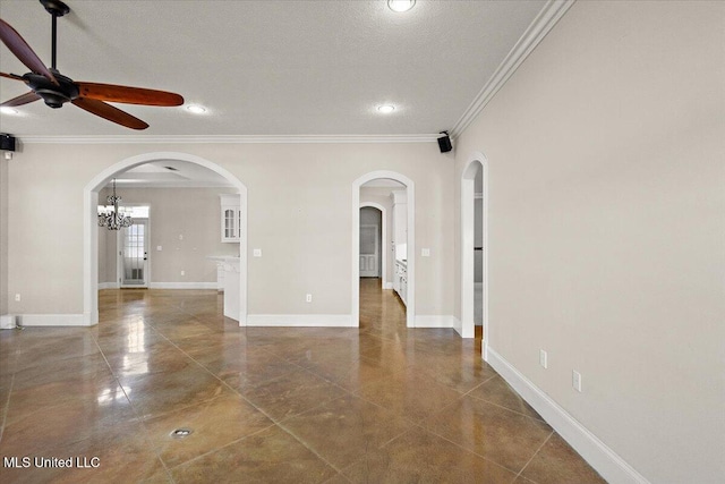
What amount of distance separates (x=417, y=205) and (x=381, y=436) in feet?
11.2

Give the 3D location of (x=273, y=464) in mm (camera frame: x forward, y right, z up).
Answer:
(1909, -523, -1305)

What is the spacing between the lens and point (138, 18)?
2307mm

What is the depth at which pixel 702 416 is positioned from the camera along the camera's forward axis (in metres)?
1.30

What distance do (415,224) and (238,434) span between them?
11.6ft

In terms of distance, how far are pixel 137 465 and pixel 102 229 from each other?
9495 millimetres

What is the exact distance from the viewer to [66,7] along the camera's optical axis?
7.15 ft

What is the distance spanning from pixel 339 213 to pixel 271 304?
1.73 m

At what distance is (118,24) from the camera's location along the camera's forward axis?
236cm

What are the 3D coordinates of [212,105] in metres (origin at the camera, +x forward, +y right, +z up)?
(3.79, -1.75, 1.59)

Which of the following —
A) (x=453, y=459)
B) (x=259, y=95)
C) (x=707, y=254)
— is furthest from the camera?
(x=259, y=95)

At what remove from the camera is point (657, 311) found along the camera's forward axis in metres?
1.49

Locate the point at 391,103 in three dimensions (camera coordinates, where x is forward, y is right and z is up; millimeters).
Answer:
(3729, 331, 1586)

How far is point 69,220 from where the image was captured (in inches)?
197

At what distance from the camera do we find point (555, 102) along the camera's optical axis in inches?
88.4

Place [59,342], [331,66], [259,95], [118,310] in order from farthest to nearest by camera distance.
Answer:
[118,310], [59,342], [259,95], [331,66]

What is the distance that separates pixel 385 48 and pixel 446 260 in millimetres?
3132

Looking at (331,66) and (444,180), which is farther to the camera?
(444,180)

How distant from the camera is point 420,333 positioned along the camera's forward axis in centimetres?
461

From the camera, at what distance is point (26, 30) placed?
2.43 metres

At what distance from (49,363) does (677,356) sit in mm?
5243

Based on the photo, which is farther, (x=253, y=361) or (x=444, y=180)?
(x=444, y=180)

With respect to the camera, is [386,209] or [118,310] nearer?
[118,310]
